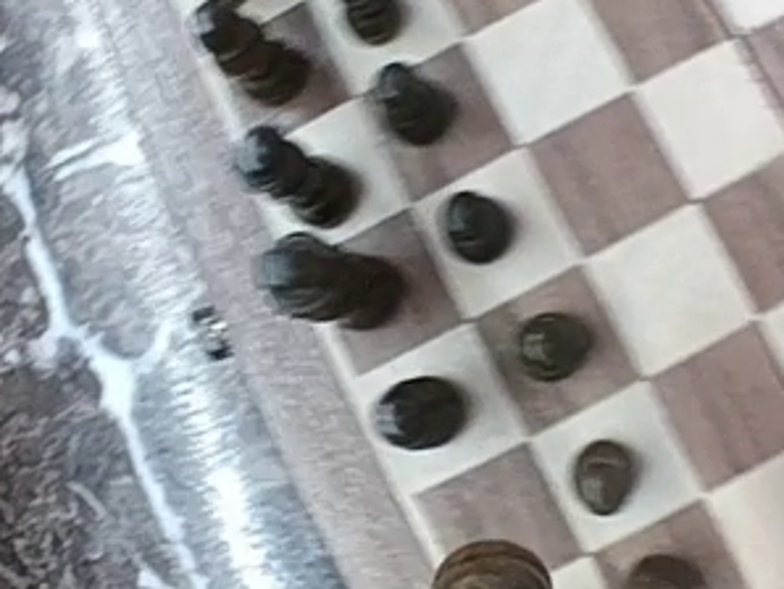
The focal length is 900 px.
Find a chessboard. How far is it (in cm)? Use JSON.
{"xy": [772, 145], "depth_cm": 20.5}
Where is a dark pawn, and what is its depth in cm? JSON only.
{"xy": [422, 411], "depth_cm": 19.7}
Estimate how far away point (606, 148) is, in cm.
20.9
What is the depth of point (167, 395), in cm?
23.8
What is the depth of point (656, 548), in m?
0.195
